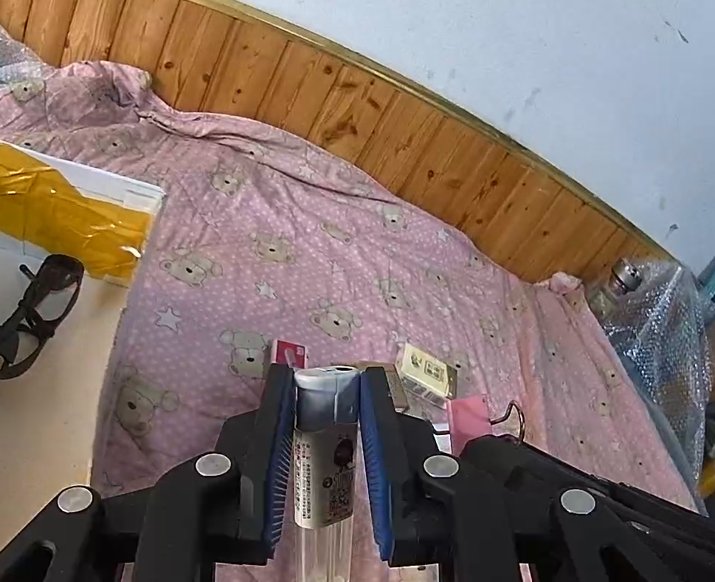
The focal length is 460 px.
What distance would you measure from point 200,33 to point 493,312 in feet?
2.10

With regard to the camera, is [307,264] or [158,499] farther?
[307,264]

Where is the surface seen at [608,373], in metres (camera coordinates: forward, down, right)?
(0.737, 0.156, 0.462)

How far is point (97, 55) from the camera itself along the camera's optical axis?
0.57 metres

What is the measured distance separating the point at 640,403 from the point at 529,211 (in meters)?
0.42

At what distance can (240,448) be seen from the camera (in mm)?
89

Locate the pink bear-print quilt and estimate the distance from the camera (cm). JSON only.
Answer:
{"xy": [296, 233], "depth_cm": 61.2}

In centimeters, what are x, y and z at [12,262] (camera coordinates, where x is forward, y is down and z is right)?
(33.6, -2.1, -32.1)

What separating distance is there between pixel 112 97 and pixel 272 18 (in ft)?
0.91

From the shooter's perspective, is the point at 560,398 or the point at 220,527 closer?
the point at 220,527

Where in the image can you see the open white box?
(100, 374)

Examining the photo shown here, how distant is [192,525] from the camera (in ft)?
0.20

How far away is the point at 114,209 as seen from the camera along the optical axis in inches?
13.47

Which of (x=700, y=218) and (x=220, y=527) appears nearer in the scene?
(x=220, y=527)

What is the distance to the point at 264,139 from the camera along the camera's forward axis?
0.67m

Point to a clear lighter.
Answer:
(322, 480)

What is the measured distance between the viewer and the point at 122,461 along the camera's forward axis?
285mm

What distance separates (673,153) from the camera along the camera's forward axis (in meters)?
0.73

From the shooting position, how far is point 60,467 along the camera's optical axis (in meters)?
0.25

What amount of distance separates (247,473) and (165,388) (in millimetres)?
310
